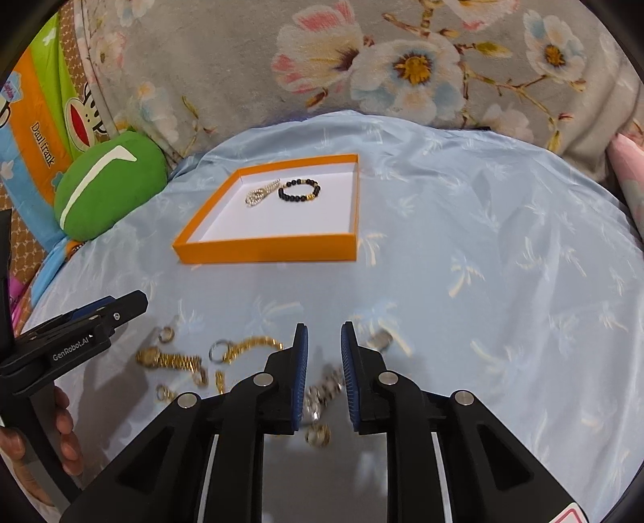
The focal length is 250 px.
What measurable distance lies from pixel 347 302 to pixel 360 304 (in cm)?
1.1

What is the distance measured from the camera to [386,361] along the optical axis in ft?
0.518

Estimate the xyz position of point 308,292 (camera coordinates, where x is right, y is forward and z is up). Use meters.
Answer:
(-0.013, 0.213, -0.018)

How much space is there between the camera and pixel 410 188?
310 millimetres

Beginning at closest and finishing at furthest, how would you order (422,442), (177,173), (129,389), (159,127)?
1. (422,442)
2. (129,389)
3. (159,127)
4. (177,173)

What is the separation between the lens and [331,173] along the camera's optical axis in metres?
0.371

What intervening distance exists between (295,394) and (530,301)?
0.675ft

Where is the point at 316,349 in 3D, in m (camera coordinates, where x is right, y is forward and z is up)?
(-0.005, 0.173, -0.056)

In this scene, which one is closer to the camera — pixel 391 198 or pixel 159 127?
pixel 391 198

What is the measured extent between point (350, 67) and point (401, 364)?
0.466m

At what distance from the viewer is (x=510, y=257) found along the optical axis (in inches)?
7.78

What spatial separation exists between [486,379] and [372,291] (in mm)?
116

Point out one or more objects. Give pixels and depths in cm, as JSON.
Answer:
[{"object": "silver watch", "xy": [323, 392], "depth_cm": 14.3}]

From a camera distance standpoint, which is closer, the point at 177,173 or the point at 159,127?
the point at 159,127

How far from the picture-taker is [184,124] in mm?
459

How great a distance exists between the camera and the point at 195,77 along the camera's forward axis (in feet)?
1.168

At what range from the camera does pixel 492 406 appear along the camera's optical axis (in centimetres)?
11.6

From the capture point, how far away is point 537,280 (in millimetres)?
168
